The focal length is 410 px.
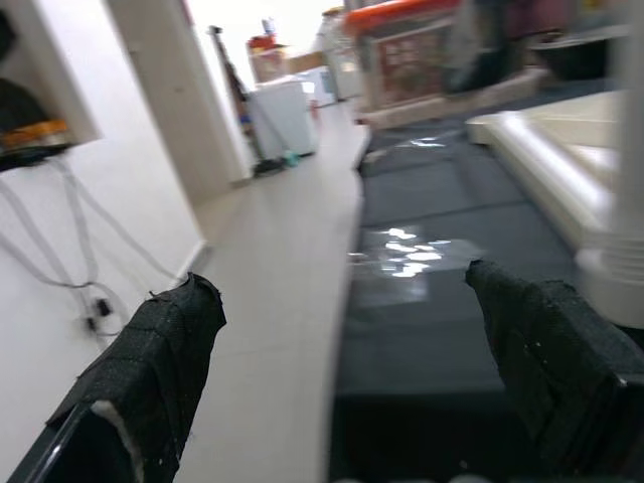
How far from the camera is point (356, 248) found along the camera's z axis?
1.436ft

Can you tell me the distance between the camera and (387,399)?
0.809ft

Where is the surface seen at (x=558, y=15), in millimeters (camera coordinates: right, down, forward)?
(584, -572, 1026)

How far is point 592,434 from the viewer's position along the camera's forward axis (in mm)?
65

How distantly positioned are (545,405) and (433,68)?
124.8 cm

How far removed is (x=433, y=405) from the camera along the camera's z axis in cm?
23.5

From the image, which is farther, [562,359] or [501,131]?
[501,131]

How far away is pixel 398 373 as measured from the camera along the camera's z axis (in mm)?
262

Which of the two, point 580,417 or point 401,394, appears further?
point 401,394

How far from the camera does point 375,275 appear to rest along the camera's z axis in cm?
37.7

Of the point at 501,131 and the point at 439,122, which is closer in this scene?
the point at 501,131

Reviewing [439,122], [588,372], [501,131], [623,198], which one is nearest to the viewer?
[588,372]

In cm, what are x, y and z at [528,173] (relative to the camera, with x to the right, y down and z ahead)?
(23.0, -7.9, 46.5)

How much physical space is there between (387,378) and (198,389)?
0.193 metres

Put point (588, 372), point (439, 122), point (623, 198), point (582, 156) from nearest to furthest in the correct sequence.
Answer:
1. point (588, 372)
2. point (623, 198)
3. point (582, 156)
4. point (439, 122)

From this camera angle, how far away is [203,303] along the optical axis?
0.301 ft

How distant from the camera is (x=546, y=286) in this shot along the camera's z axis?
8.1 centimetres

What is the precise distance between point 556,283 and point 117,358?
83 millimetres

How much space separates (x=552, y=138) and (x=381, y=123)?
731 mm

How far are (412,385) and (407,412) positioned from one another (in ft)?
0.057

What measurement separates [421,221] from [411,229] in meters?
0.021

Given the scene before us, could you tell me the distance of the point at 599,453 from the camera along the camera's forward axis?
0.065m

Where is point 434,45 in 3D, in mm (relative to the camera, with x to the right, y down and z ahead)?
(302, -552, 1144)
